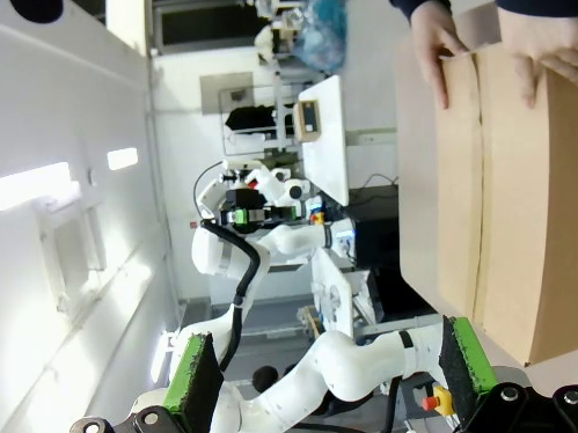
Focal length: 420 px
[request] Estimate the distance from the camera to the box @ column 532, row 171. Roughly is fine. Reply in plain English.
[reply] The box @ column 532, row 171 sits about 37 cm away.
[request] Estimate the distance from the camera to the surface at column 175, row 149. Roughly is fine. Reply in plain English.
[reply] The surface at column 175, row 149 sits about 605 cm away.
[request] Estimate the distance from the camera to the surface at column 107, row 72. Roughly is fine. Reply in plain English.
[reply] The surface at column 107, row 72 sits about 406 cm away.
